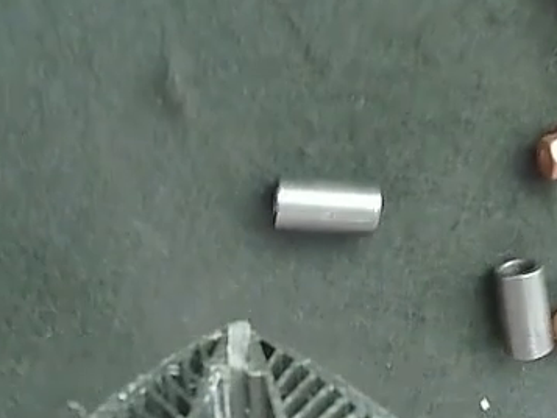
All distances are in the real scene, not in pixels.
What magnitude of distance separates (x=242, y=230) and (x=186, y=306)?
0.110ft

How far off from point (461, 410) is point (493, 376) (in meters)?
0.02

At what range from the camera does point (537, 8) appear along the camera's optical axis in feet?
0.77

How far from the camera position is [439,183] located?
24.4cm

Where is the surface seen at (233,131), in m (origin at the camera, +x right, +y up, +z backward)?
(-0.015, 0.025, -0.236)

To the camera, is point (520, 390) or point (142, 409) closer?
point (142, 409)

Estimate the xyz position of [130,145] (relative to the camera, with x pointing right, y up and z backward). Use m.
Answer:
(-0.048, 0.020, -0.236)

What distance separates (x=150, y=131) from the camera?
9.26 inches

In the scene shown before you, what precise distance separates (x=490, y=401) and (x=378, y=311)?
0.194ft

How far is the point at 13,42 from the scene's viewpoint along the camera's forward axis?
228 millimetres

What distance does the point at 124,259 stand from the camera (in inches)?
9.57

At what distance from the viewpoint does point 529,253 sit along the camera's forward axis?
0.25m

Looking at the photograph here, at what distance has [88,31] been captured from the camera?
229 millimetres

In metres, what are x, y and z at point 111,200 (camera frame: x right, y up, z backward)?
(-0.055, 0.003, -0.239)

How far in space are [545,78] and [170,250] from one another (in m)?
0.14

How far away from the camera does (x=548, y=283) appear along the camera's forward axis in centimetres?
25.5

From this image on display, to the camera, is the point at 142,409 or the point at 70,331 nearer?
the point at 142,409

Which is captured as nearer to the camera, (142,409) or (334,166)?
(142,409)

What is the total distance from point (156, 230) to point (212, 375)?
0.13m

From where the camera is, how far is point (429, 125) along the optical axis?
24.0 centimetres

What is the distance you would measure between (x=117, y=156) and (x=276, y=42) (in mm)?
64
